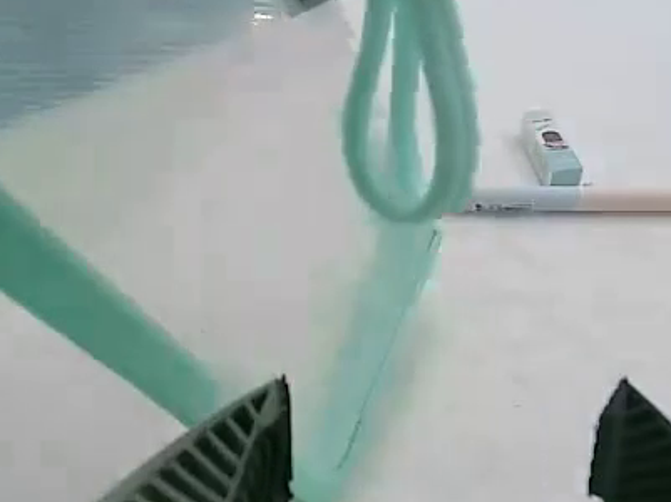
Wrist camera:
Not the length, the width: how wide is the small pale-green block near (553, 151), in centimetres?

2.2 cm

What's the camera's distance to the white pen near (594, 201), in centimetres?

37.4 cm

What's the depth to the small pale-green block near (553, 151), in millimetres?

396 mm

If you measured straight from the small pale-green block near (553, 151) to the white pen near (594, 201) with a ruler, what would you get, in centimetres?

3.8 cm

